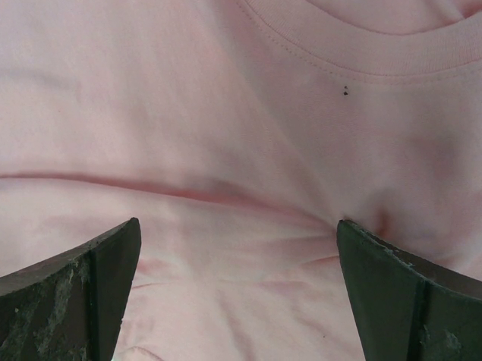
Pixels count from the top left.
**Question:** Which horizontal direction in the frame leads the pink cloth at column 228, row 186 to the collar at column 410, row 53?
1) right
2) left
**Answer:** 1

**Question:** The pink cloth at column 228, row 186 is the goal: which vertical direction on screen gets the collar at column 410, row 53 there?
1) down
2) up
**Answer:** 1

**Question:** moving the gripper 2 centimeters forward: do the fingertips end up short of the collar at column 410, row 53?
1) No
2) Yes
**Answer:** 2

